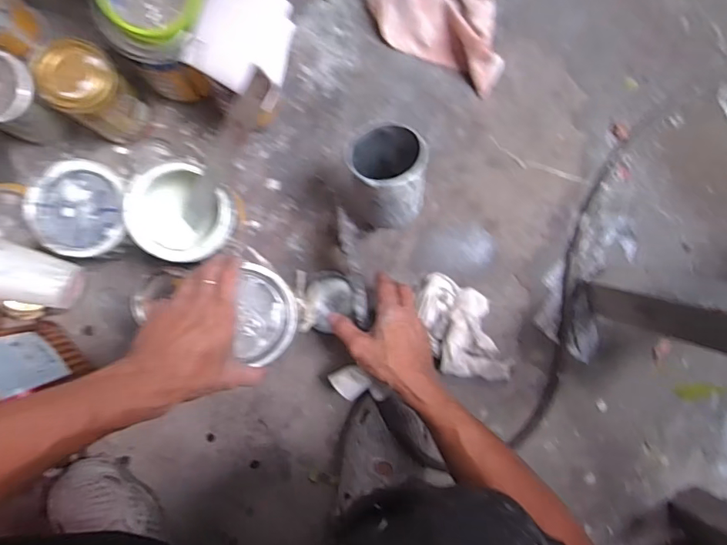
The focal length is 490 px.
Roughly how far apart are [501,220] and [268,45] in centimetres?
38.0

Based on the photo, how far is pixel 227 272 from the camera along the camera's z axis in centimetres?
47.1

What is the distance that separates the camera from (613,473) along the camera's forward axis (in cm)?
70.4

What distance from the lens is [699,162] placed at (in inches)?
28.43

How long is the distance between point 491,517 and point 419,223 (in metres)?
0.437

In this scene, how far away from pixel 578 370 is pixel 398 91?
47.1 cm

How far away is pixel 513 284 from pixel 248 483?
45.6cm

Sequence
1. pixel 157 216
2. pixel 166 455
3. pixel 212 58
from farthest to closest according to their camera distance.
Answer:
pixel 166 455 > pixel 157 216 > pixel 212 58

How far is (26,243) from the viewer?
1.762ft

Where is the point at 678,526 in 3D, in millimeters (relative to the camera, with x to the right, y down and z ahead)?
(459, 371, 689)

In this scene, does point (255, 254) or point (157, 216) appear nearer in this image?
point (157, 216)

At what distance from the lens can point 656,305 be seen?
52.1 centimetres

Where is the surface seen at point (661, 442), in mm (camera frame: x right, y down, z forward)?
(446, 254, 711)

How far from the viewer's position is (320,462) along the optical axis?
660 mm

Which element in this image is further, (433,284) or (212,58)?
(433,284)

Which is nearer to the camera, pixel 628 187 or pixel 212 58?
pixel 212 58

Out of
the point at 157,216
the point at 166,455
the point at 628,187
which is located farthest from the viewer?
the point at 628,187

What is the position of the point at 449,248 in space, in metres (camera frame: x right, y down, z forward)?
(0.121, -0.033, 0.681)

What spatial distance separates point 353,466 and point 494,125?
1.644 feet

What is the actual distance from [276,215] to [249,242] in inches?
1.99

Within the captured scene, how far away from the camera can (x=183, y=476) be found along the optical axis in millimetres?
647

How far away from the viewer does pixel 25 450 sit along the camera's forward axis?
1.028ft

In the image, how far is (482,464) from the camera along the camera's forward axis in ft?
1.487
